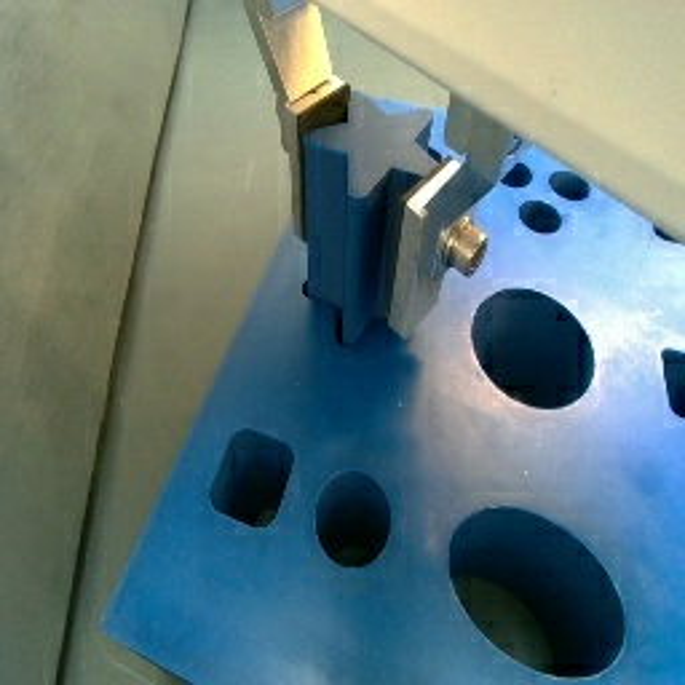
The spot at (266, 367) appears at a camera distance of 15.3 centimetres.
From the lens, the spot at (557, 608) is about 14.0 centimetres away.
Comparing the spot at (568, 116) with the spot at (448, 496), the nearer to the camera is the spot at (568, 116).
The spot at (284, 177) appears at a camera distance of 29.5 centimetres.
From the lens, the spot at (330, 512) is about 13.9 centimetres away.
